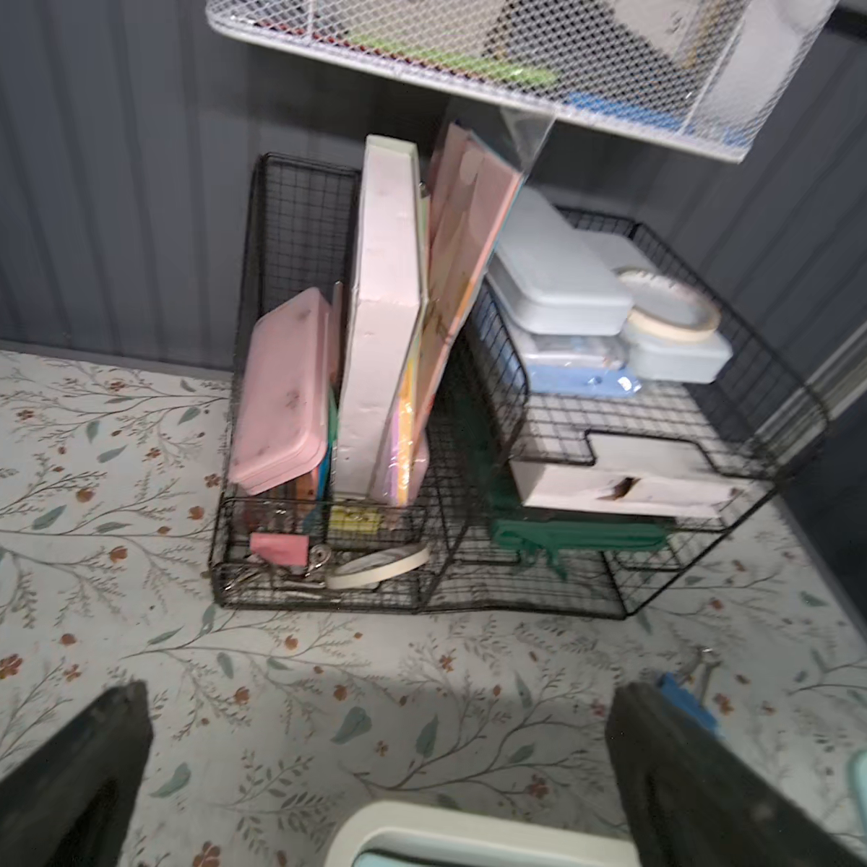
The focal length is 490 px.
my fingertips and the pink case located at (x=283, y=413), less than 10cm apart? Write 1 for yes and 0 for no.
0

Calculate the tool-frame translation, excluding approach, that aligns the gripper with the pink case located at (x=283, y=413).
7.3cm left, 8.1cm down

